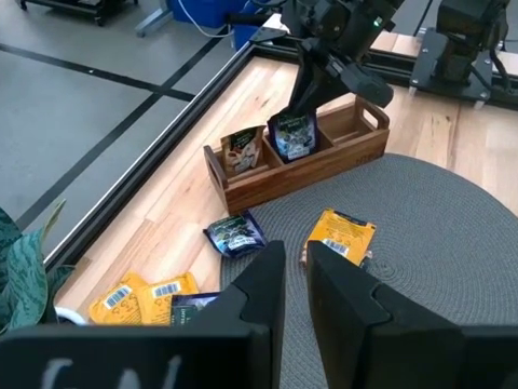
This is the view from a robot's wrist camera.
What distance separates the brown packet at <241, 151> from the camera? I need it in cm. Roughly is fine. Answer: Close to 46cm.
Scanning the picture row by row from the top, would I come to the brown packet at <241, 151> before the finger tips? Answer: Yes.
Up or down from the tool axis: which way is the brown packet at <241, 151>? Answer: It's down.
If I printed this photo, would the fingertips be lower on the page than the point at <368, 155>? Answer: Yes.
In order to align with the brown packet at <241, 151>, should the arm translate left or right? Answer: Left, I think.
